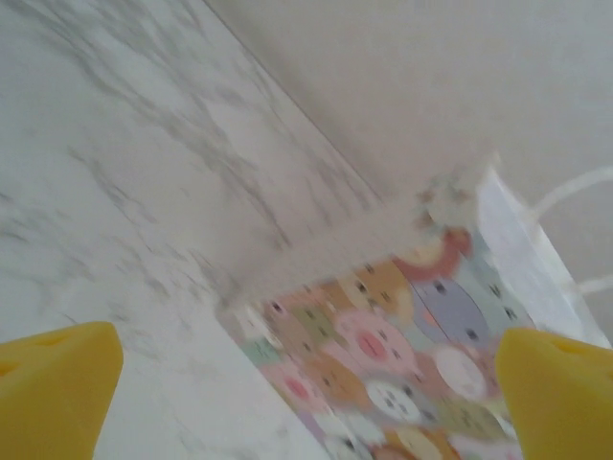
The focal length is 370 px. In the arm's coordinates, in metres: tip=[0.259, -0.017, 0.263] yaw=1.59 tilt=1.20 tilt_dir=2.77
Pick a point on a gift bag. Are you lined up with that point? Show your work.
Gift bag: pixel (374, 325)
Spot straight below the gripper: (52, 404)
Gap right in the image ~ 0.146 m
Gap up in the image ~ 0.052 m
Image right, in the arm's axes = (cos(yaw), sin(yaw)) = (cos(1.59), sin(1.59)) = (-0.019, 1.000)
Image up, in the arm's axes = (-sin(yaw), cos(yaw)) = (-1.000, -0.019)
Move = gap right * image right + gap up * image up = 0.146 * (-0.019, 1.000) + 0.052 * (-1.000, -0.019) = (-0.055, 0.145) m
Target = tip + move = (0.259, -0.017) + (-0.055, 0.145) = (0.204, 0.128) m
Distance to move = sqrt((-0.055)**2 + 0.145**2) = 0.155 m
Lined up (within 0.02 m)? 0.155 >= 0.02, so no
